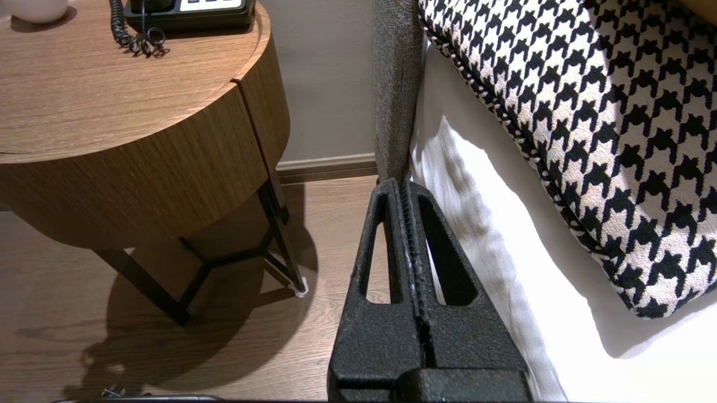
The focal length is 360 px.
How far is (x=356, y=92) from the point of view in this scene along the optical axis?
2.745 feet

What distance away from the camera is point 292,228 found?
0.985 m

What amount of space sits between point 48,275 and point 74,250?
0.254 ft

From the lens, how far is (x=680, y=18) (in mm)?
231

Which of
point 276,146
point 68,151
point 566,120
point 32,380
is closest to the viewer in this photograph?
point 566,120

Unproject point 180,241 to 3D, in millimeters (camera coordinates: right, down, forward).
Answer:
(-485, 100, 948)

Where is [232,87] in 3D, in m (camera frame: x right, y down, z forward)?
(-0.141, -0.126, 0.387)

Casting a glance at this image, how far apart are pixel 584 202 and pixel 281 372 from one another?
690 mm

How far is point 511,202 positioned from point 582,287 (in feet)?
0.276

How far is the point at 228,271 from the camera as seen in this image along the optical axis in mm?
900

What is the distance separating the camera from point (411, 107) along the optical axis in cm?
52.8

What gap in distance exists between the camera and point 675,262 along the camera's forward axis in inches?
7.96

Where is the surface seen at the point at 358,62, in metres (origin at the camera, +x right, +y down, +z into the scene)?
(-0.011, -0.304, 0.772)

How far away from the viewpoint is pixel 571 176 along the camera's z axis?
0.760 feet

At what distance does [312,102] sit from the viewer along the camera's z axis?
2.801 ft

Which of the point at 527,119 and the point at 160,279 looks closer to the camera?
the point at 527,119

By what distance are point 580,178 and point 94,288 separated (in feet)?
3.432

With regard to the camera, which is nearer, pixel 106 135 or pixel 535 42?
pixel 535 42

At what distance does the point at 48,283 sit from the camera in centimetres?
87.2

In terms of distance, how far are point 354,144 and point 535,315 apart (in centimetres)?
76.1

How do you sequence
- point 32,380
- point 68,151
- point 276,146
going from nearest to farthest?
point 68,151, point 276,146, point 32,380

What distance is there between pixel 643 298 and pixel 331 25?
67.9cm

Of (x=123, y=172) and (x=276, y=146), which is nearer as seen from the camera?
(x=123, y=172)
